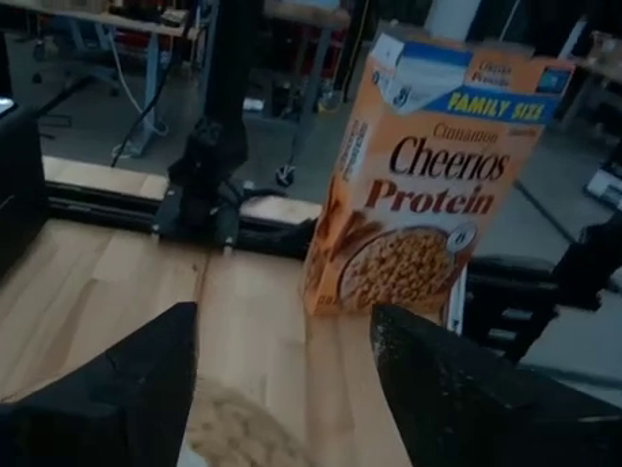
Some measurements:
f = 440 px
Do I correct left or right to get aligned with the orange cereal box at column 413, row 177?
Pretty sure it's right.
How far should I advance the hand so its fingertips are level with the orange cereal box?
Something like 0.358m.
